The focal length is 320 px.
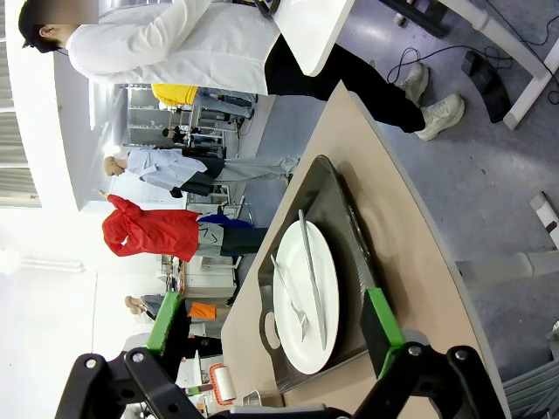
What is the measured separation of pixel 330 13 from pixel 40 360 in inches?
225.90

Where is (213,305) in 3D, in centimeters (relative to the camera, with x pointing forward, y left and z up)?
(477.6, 105.3, -142.1)

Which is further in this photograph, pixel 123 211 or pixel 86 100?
pixel 86 100

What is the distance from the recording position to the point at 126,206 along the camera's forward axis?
260.9 centimetres

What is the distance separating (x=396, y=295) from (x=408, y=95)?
1.30 m

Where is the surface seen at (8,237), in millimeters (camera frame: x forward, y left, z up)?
(4084, 4812, -405)

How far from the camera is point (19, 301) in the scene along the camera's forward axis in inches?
156.14

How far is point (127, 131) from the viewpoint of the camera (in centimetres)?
608.8

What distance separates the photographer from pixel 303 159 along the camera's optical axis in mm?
605

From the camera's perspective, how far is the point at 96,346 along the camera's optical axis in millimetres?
4328

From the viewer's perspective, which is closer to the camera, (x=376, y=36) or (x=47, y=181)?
(x=376, y=36)

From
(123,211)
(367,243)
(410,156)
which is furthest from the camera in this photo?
(123,211)

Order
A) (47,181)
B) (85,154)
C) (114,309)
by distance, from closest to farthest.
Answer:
(47,181), (85,154), (114,309)

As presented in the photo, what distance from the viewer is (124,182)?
488.6 centimetres

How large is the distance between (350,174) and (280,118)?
114.52 inches

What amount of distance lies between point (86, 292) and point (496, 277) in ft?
19.31

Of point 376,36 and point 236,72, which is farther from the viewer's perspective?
point 376,36

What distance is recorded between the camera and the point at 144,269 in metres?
5.62

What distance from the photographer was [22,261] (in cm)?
435.8

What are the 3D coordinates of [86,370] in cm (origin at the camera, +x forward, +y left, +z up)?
(7.9, 6.3, -5.0)

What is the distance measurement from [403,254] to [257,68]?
0.78m

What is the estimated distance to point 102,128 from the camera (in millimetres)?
4770

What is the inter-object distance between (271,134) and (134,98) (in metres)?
3.99
